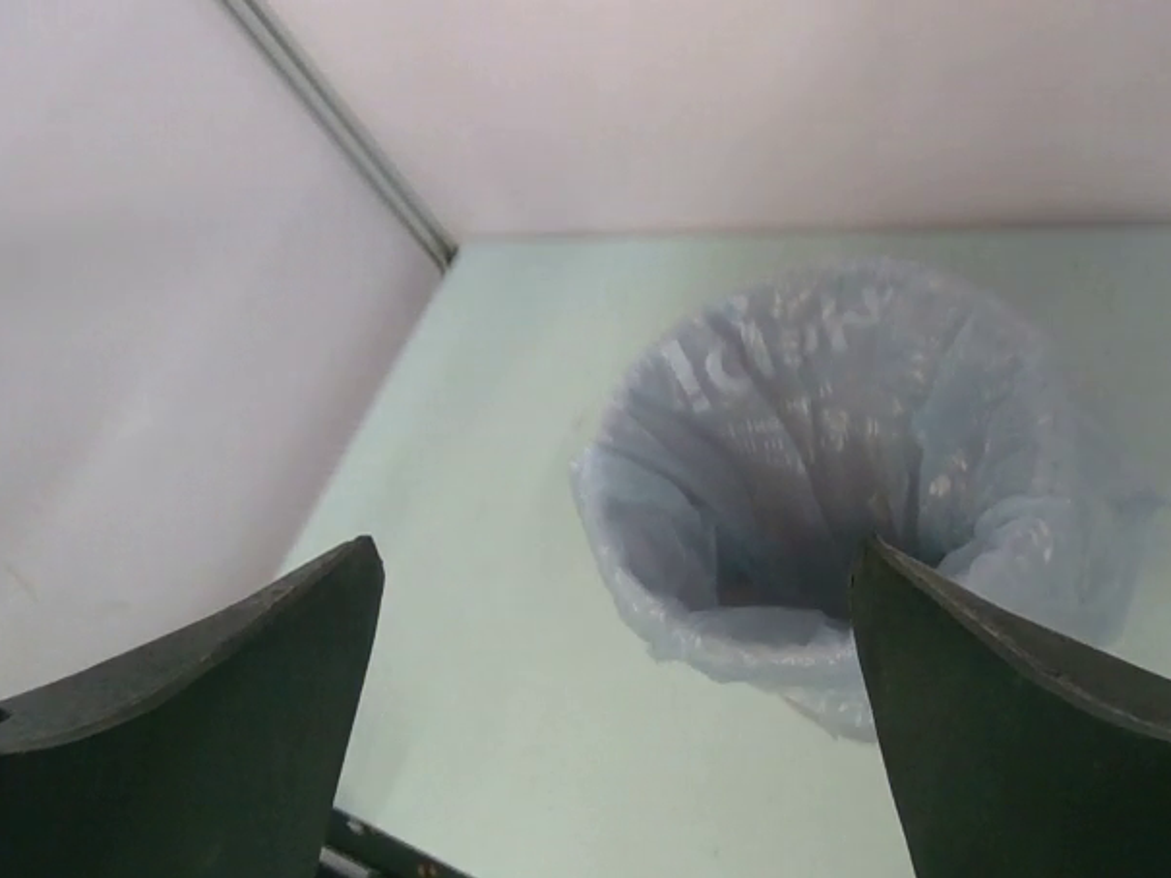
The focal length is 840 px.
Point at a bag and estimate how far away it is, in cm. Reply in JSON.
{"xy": [850, 410], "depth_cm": 55.3}
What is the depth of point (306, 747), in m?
0.114
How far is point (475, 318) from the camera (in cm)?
107.0
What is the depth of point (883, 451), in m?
0.558
